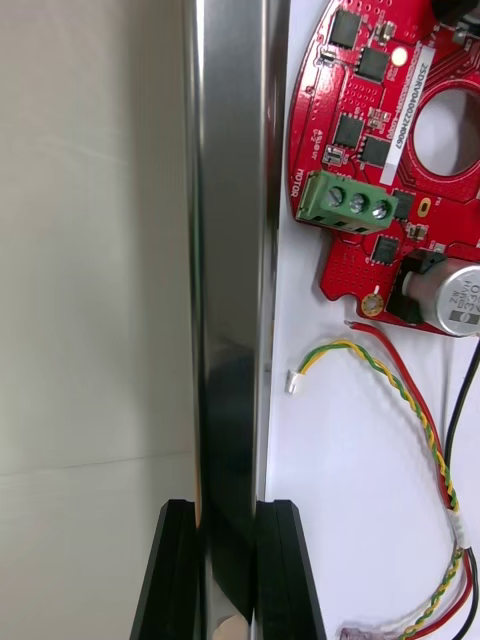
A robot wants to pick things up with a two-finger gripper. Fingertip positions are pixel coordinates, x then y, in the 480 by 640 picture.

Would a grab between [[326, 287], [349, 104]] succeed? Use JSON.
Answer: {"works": true}

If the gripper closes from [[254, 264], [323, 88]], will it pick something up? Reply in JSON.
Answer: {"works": false, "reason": "slips"}

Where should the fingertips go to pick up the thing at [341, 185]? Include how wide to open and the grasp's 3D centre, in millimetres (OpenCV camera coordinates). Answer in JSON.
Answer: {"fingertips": [[319, 262], [361, 145]], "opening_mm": 37, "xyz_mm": [34, -36, 123]}

